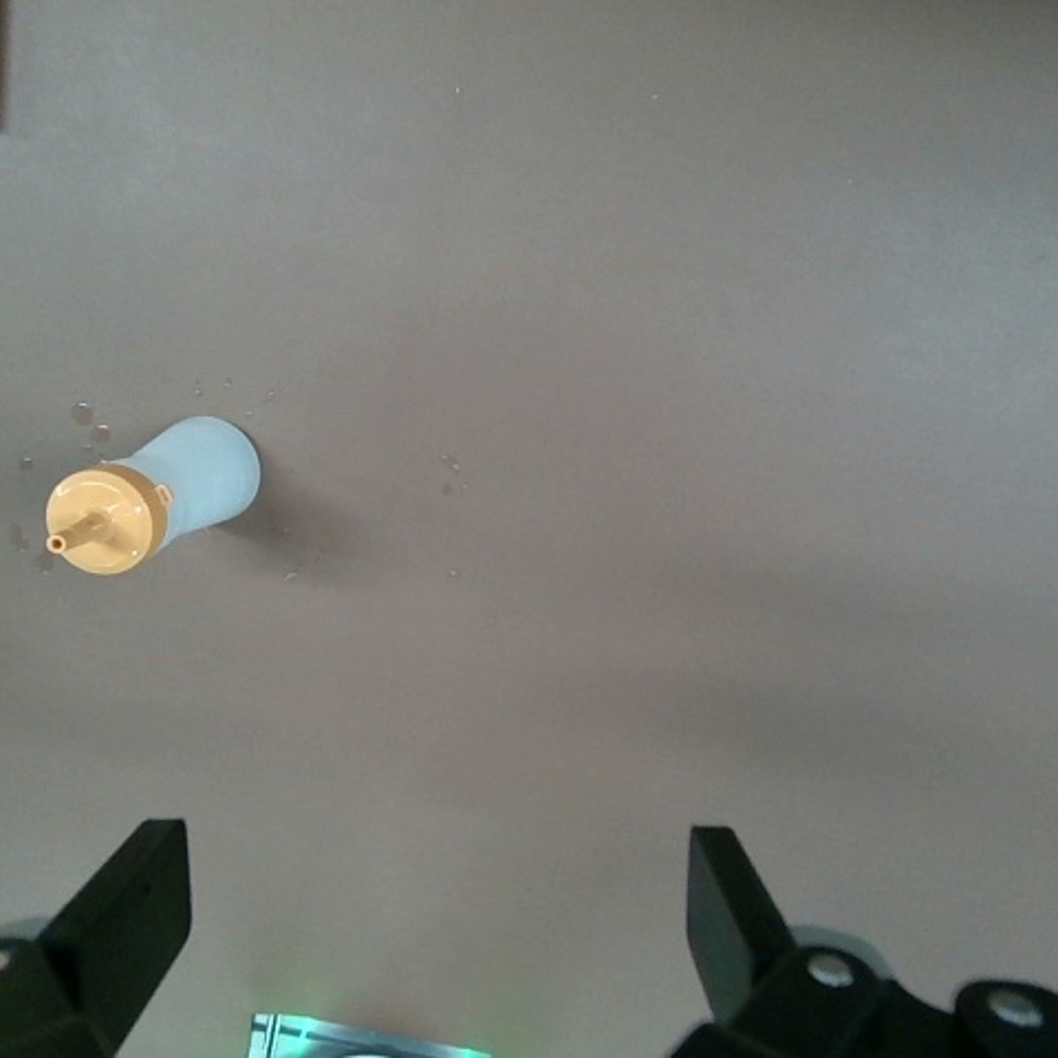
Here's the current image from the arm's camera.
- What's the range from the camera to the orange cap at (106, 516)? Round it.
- about 41 centimetres
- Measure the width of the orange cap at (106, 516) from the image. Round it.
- about 6 centimetres
